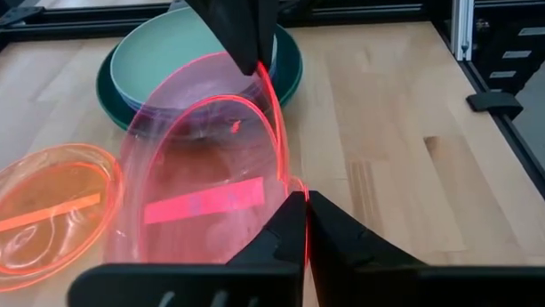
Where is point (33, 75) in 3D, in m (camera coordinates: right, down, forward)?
(-0.364, -0.119, 0.442)

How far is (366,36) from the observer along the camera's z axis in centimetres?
45.4

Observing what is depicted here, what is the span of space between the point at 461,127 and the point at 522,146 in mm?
59

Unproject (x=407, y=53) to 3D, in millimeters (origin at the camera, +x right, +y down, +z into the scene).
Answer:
(198, -146, 419)

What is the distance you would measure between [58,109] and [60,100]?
0.055ft

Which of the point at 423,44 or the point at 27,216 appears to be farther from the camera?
the point at 423,44

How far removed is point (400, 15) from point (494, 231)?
367 millimetres

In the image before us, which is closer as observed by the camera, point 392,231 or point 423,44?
point 392,231

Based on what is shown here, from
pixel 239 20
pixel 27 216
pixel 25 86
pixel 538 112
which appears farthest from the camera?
pixel 25 86

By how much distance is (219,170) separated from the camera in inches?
6.76

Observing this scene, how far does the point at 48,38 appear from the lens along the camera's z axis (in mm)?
498

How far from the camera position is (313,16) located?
0.474 metres

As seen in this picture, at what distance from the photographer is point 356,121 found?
34.3 centimetres

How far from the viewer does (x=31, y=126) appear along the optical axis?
37.4 cm

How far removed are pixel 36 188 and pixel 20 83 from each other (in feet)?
0.721

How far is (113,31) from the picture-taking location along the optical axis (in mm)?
491

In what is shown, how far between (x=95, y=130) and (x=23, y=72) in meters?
0.208

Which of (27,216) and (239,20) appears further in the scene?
(27,216)

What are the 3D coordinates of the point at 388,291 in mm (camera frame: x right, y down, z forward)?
(18, 21, 43)

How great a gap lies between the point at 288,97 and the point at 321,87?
3.20 inches

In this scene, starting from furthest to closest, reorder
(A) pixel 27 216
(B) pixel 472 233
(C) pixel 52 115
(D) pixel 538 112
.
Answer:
(C) pixel 52 115 → (D) pixel 538 112 → (A) pixel 27 216 → (B) pixel 472 233

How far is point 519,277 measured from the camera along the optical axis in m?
0.033

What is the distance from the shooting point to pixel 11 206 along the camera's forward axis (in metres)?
0.300
